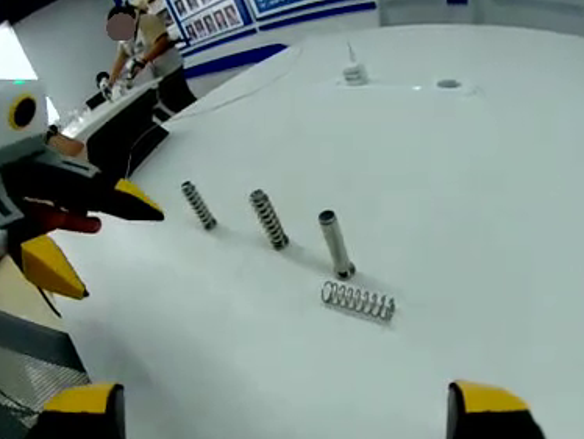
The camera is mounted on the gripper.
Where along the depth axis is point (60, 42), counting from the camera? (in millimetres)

About 3116 mm from the camera.

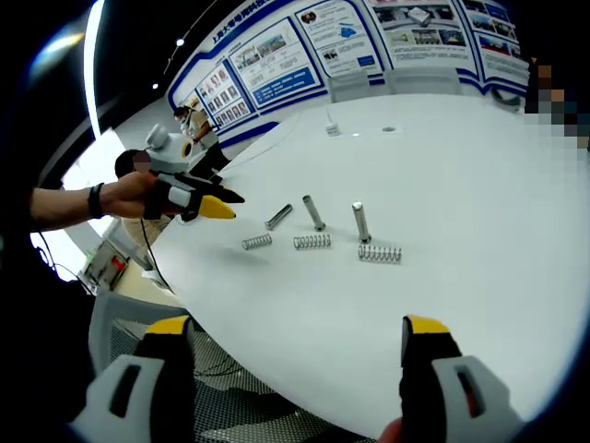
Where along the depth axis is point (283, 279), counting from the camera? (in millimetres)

About 250 mm from the camera.

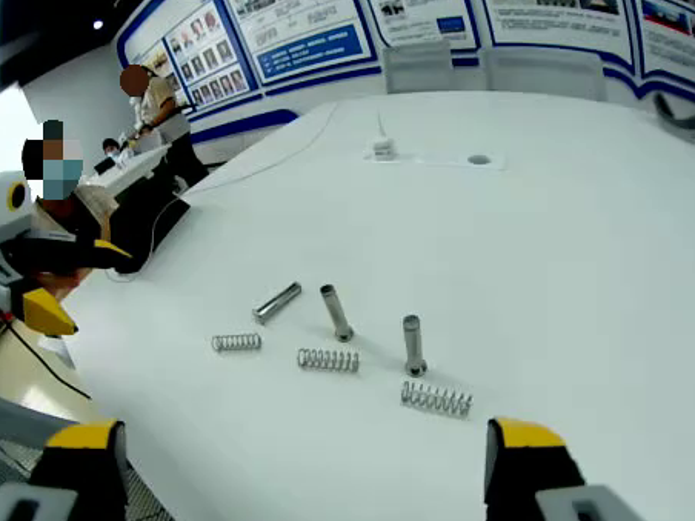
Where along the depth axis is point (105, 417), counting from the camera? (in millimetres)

About 251 mm from the camera.

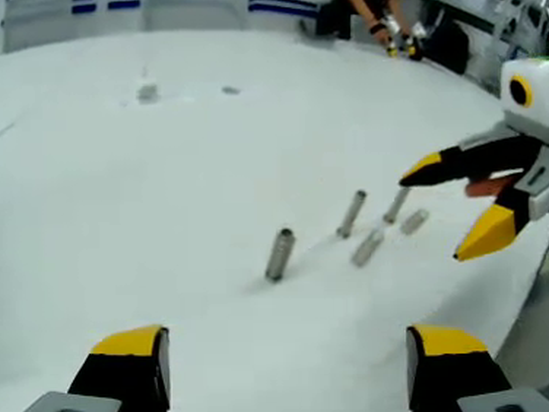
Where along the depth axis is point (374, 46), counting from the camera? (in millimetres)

About 1447 mm from the camera.

